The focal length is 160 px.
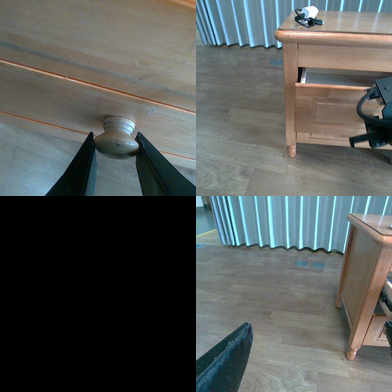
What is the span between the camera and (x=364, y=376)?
0.609m

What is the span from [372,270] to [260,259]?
135.7 cm

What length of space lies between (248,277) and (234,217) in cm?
91.1

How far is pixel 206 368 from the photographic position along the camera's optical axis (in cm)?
6.3

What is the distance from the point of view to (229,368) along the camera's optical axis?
0.074 metres

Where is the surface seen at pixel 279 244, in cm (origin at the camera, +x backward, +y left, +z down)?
(-195.6, 17.6, -59.0)

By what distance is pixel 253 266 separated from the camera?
150.9cm

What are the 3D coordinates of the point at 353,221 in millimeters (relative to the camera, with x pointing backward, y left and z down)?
(-614, -226, -276)

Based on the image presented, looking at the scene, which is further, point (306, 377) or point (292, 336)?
point (292, 336)

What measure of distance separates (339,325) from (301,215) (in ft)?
4.393

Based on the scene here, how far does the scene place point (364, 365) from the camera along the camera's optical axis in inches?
25.56

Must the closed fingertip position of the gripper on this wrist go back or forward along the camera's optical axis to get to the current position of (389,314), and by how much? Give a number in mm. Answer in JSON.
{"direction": "forward", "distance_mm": 314}

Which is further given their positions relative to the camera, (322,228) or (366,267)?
(322,228)

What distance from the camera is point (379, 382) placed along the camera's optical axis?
58.6cm

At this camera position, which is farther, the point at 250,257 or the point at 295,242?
the point at 295,242

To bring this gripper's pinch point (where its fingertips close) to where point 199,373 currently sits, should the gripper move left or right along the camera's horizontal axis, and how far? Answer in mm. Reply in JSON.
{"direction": "left", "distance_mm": 50}

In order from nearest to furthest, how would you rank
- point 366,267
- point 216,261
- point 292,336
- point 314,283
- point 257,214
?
point 366,267
point 292,336
point 314,283
point 216,261
point 257,214

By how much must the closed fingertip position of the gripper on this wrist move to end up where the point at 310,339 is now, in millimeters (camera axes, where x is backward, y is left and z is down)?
(-671, -67, 198)

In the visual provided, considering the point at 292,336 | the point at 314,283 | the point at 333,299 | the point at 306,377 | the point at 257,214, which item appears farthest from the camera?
the point at 257,214

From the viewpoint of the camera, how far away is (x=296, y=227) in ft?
5.965

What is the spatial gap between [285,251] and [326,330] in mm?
1278

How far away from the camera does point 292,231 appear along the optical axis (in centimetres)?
184.5

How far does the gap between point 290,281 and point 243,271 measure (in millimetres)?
435

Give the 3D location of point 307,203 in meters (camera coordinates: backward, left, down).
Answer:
(-1.673, -0.137, -0.934)

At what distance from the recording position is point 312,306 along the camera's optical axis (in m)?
1.004

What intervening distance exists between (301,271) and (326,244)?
27.21 inches

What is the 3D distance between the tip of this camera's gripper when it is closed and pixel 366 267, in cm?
47.7
